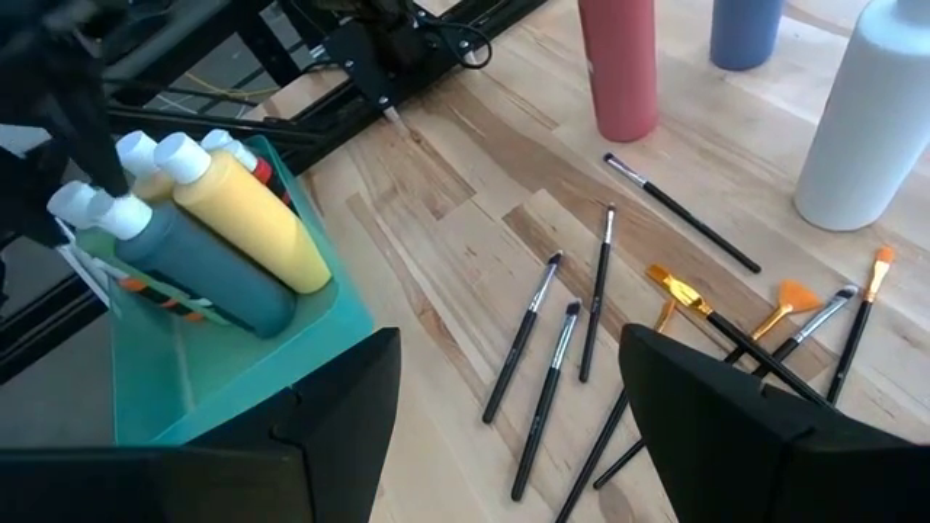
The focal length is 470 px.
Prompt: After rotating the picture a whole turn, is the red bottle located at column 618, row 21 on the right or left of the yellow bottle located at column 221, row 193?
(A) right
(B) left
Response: (A) right

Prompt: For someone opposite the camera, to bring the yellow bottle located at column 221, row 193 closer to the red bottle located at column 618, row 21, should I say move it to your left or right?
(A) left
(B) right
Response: (A) left

